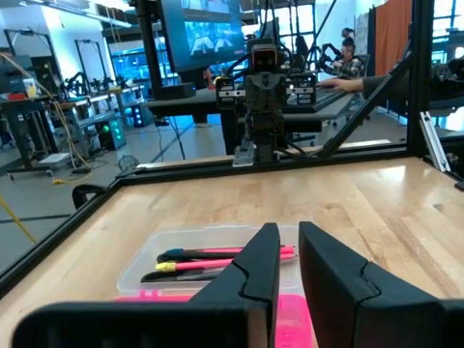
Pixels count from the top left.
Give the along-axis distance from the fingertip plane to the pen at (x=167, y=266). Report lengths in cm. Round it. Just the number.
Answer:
23
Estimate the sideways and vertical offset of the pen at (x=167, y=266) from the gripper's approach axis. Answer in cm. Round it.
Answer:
12 to the left / 18 down
